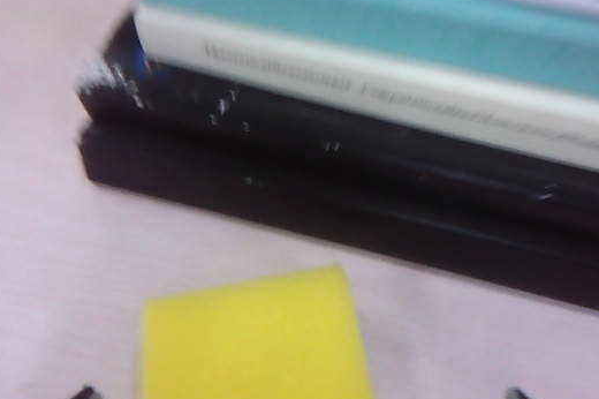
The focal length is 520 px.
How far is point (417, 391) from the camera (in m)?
0.194
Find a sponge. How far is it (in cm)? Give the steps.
Position in the image: (256, 375)
Opposite edges: (142, 364), (364, 364)
Apparent size = 364 - 142 = 222 px
Real size ≈ 6.8 cm
Depth = focal length × real size / apparent size = 520 × 6.8 / 222 = 15.9 cm
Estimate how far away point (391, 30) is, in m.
0.192
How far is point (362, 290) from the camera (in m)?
0.217
